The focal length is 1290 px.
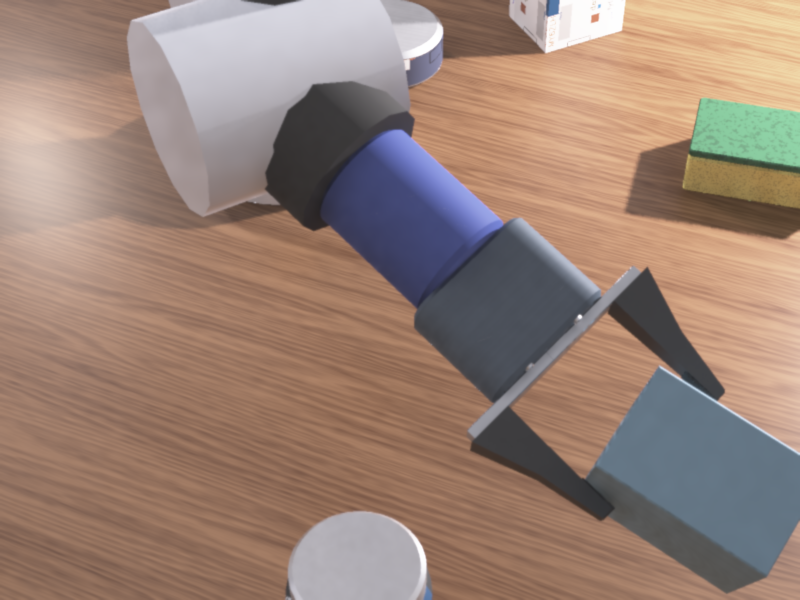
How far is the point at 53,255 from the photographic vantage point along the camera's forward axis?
0.900 metres

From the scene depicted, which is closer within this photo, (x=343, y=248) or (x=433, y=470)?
(x=433, y=470)

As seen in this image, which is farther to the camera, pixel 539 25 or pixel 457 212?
pixel 539 25

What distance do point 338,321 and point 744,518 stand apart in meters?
0.346

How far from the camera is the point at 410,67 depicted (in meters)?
1.014

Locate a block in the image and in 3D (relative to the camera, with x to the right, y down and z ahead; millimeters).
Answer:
(700, 483), at (135, 82, 580)

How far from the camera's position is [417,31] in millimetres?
1026

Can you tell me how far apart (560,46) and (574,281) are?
476mm

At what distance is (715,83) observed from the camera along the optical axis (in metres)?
1.029

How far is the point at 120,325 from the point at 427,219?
0.301 metres

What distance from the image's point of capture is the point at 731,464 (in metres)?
0.583

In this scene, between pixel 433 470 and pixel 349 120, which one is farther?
pixel 433 470

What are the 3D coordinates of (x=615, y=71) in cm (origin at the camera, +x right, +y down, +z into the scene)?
(17.4, -18.4, 104.3)

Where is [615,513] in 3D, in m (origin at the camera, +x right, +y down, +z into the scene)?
(0.106, 0.105, 0.638)

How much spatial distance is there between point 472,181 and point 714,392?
36.0cm

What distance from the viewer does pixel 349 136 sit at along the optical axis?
2.081ft

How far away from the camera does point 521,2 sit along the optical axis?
1.073 meters

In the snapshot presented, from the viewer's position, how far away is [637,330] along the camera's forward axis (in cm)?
64.2
